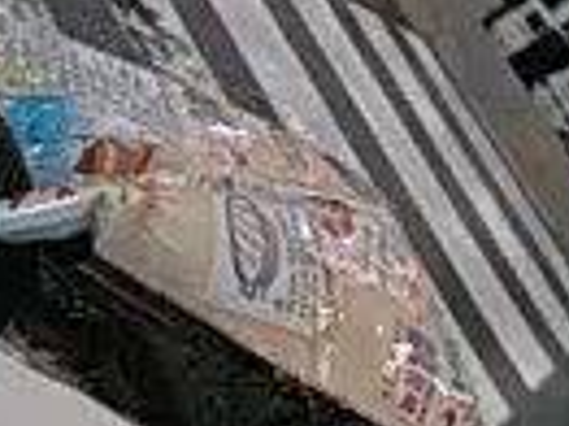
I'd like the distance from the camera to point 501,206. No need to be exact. 543 cm
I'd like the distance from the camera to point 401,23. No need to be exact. 608 cm
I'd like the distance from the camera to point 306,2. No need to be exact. 447 cm
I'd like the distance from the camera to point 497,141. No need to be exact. 655 cm
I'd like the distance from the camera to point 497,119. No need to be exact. 691 cm
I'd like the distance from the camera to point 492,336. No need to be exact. 381 cm
